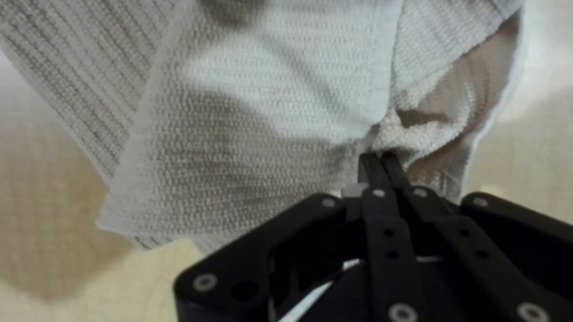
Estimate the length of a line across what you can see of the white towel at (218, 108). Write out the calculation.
Physical size ≈ 21.0 cm
Edges: (54, 108), (498, 108)
Apparent size = 498 − 54 = 444 px
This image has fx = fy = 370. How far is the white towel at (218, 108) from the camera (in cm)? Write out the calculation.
Distance from the camera = focal length × physical size / apparent size = 370 × 21.0 / 444 = 17.5 cm
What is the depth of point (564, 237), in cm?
10.3
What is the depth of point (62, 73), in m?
0.169
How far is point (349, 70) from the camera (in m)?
0.164
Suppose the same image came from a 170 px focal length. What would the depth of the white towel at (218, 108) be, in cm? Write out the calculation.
Distance from the camera = focal length × physical size / apparent size = 170 × 21.0 / 444 = 8.0 cm
